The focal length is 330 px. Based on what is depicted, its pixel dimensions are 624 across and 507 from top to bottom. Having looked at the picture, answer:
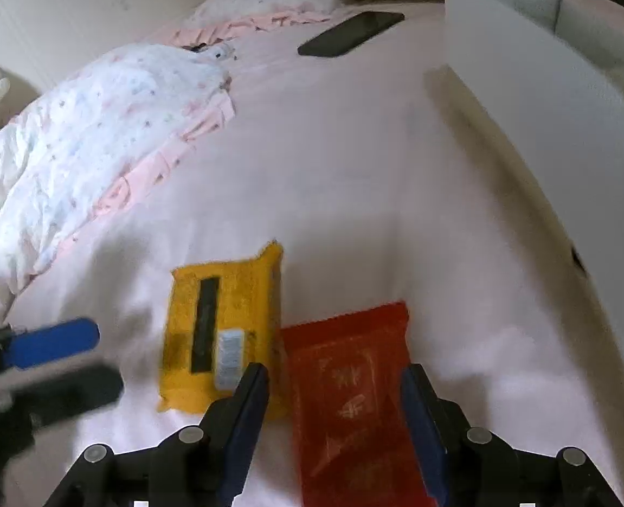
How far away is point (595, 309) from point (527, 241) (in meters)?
0.055

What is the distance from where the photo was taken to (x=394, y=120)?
0.250 m

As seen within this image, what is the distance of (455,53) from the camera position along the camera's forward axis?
195 mm

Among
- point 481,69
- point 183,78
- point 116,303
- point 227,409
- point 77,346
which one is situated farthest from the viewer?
point 183,78

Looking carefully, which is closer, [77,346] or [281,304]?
[77,346]

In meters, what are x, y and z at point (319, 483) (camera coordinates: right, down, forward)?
(0.002, 0.090, 0.110)

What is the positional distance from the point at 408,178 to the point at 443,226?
46 millimetres

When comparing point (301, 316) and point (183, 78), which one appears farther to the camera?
point (183, 78)

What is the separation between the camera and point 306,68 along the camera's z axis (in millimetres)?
367

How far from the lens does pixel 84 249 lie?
30.3cm

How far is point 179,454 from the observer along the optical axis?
6.5 centimetres

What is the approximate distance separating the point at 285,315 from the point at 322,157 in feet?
0.422

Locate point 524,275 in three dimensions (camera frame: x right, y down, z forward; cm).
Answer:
(11.0, 0.9, 14.8)

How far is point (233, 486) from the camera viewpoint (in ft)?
0.221

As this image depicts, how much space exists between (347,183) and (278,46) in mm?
370

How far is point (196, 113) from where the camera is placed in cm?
34.3

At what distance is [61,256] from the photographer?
0.315 metres

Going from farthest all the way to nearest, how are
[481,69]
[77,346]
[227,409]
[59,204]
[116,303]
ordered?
1. [59,204]
2. [116,303]
3. [481,69]
4. [77,346]
5. [227,409]

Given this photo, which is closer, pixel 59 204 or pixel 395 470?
pixel 395 470

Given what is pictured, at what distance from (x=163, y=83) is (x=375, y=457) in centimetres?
44.7

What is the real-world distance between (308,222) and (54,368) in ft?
0.836

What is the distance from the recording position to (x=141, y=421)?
0.170m

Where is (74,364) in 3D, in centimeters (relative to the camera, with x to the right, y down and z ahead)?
(-19.9, 8.5, 21.5)
